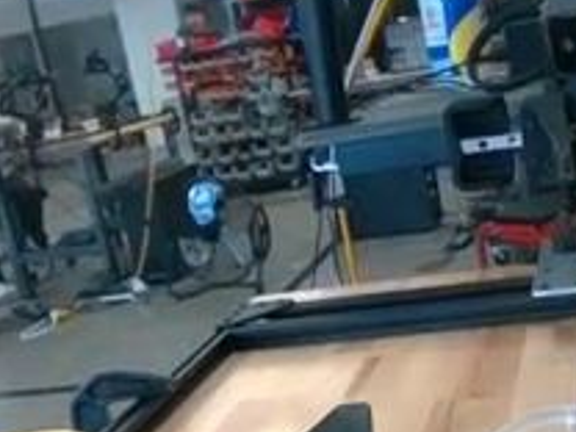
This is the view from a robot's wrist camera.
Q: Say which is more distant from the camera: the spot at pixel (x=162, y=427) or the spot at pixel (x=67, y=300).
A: The spot at pixel (x=67, y=300).
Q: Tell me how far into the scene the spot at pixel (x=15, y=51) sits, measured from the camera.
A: ~4.52 metres.
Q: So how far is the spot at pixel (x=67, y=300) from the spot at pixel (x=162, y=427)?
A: ~3.44 metres.
